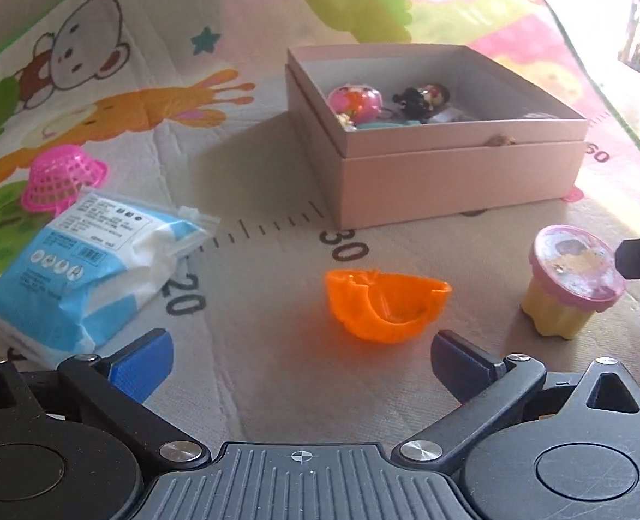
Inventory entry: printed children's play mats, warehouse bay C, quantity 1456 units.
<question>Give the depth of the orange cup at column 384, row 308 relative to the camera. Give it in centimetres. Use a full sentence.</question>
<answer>In this image, the depth of the orange cup at column 384, row 308 is roughly 19.3 centimetres.</answer>
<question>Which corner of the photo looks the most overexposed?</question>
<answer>The top right corner</answer>
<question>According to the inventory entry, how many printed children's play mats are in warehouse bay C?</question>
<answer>The entry lists 1456 units in warehouse bay C.</answer>
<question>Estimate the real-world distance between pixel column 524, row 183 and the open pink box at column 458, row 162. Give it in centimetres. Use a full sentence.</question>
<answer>The distance from pixel column 524, row 183 to the open pink box at column 458, row 162 is 6.8 centimetres.</answer>
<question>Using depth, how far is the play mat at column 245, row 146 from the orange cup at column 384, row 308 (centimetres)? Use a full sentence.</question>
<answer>The actual distance between the play mat at column 245, row 146 and the orange cup at column 384, row 308 is close to 21.8 centimetres.</answer>
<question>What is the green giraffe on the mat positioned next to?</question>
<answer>The giraffe is orange, not green; it's near a bear</answer>
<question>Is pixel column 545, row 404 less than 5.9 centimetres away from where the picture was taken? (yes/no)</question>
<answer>no</answer>
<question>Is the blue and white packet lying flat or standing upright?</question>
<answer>The blue and white packet is lying flat on the mat.</answer>
